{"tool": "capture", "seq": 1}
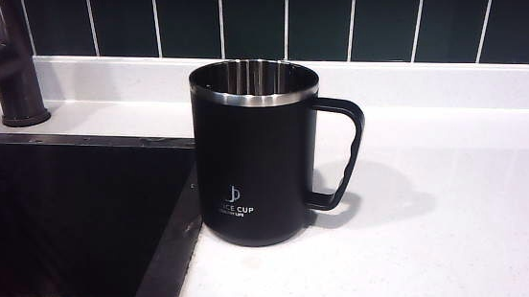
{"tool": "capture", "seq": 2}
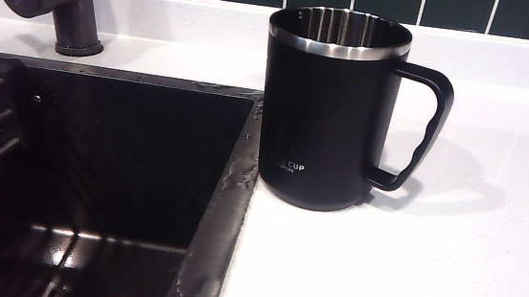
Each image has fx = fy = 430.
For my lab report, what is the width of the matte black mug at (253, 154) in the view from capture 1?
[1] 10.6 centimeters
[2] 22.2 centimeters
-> [1] 10.6 centimeters
